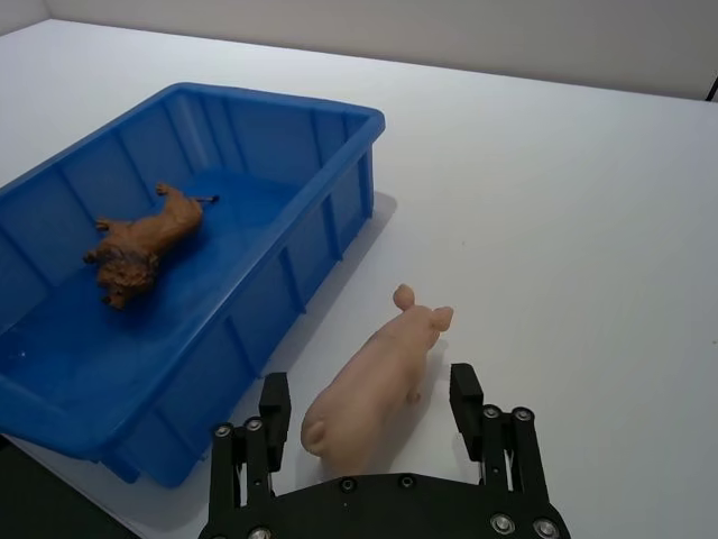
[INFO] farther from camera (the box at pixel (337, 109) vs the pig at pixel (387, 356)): The box.
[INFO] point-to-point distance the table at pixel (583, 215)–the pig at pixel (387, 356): 199 millimeters.
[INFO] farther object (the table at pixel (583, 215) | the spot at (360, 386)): The table at pixel (583, 215).
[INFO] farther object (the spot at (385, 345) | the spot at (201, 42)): The spot at (201, 42).
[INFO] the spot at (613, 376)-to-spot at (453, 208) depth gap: 101 millimeters.
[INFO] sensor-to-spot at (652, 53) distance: 396 millimeters.
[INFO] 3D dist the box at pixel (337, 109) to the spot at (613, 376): 222 millimeters.
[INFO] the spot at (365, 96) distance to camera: 455 millimeters.
